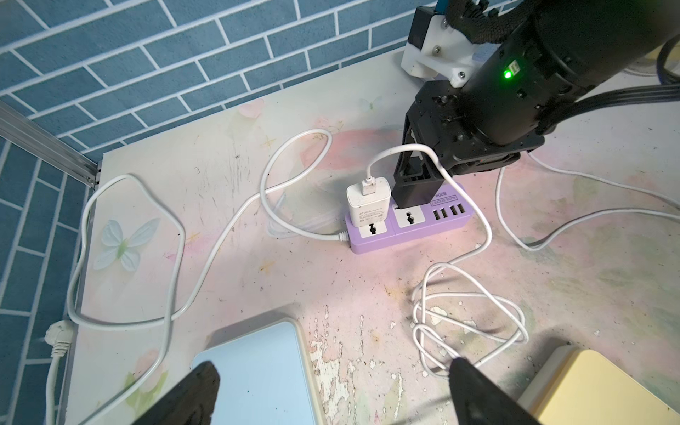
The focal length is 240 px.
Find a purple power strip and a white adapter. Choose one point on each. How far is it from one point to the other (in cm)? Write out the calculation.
Purple power strip: pixel (445, 220), depth ~ 28.8 cm
White adapter: pixel (369, 205), depth ~ 24.4 cm
Offset across the image ~ 9.9 cm
Depth offset = 28.8 - 24.4 = 4.4 cm
Total distance = sqrt(offset across the image**2 + depth offset**2) = sqrt(9.9**2 + 4.4**2) = 10.8 cm
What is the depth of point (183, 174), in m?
0.423
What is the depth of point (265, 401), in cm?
24.6
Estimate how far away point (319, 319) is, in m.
0.300
